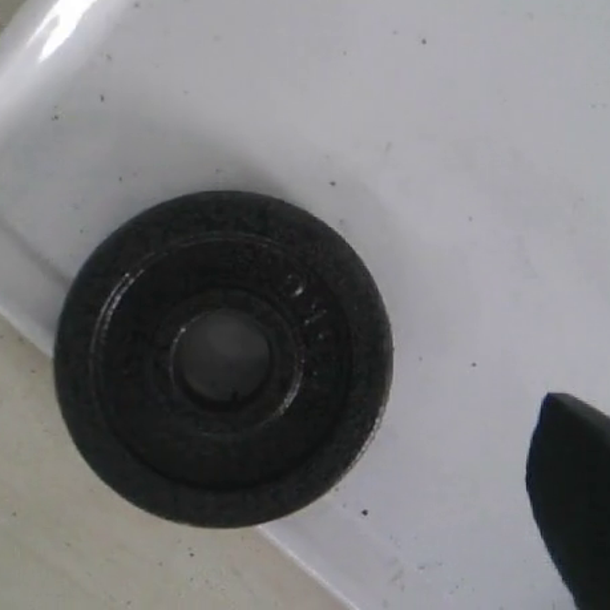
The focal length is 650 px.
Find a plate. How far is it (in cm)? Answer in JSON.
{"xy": [222, 358], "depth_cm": 19.2}
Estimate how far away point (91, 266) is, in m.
0.18
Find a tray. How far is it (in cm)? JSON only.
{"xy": [481, 145], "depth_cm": 18.9}
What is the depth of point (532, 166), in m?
0.19
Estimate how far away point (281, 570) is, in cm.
20.5
